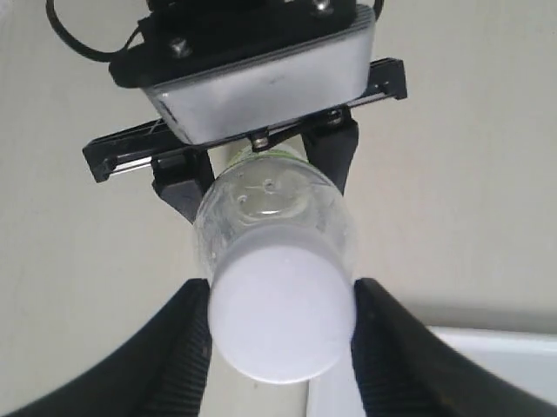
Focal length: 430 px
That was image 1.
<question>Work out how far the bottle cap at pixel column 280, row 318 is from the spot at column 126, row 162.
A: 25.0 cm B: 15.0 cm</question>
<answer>B: 15.0 cm</answer>
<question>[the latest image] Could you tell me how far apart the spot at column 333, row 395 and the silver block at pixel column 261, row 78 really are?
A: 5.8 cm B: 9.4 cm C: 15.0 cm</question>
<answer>B: 9.4 cm</answer>
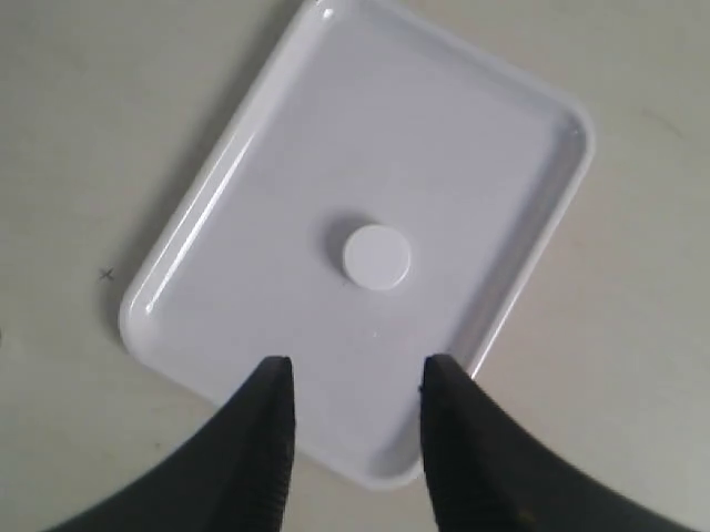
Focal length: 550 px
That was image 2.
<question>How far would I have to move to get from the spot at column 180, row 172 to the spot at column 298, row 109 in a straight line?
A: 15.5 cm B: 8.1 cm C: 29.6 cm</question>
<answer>B: 8.1 cm</answer>
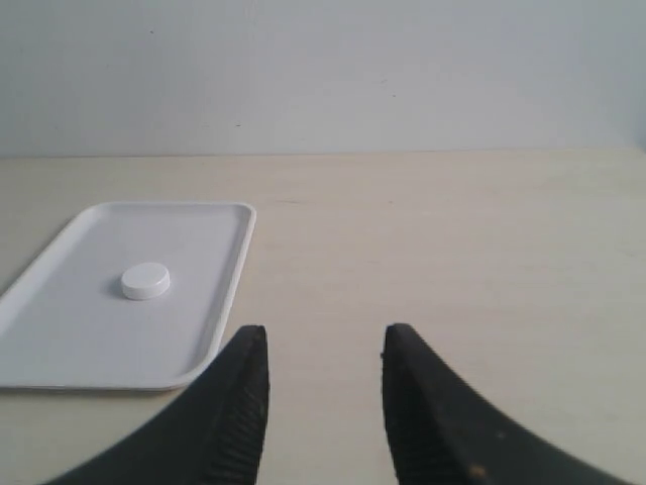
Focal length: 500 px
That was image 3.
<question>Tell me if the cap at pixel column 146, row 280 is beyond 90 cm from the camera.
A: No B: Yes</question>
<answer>A: No</answer>
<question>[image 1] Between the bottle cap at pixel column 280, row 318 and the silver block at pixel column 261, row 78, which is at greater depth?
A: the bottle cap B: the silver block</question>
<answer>B: the silver block</answer>
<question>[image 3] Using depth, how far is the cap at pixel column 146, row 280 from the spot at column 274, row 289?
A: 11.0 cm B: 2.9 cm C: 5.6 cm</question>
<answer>A: 11.0 cm</answer>
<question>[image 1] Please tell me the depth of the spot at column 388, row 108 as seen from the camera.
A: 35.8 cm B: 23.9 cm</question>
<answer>A: 35.8 cm</answer>
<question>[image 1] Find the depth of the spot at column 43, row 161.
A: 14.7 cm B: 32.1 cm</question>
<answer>B: 32.1 cm</answer>
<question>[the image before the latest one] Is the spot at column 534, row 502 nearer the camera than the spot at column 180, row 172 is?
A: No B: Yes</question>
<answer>B: Yes</answer>
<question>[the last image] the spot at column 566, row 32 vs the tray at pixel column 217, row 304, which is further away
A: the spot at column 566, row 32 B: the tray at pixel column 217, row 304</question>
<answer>A: the spot at column 566, row 32</answer>
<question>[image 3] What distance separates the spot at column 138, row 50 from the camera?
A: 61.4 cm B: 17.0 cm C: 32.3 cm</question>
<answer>A: 61.4 cm</answer>
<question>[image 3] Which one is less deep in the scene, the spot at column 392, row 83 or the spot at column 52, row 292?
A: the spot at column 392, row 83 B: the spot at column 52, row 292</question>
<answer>B: the spot at column 52, row 292</answer>
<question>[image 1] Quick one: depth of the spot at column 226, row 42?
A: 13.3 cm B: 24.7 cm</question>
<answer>A: 13.3 cm</answer>
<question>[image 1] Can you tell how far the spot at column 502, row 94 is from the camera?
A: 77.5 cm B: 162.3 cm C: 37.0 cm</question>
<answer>C: 37.0 cm</answer>
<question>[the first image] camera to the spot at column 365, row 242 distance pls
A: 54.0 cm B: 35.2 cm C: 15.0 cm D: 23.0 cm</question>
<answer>B: 35.2 cm</answer>
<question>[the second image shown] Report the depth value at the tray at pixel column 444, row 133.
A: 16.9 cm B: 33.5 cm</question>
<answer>B: 33.5 cm</answer>
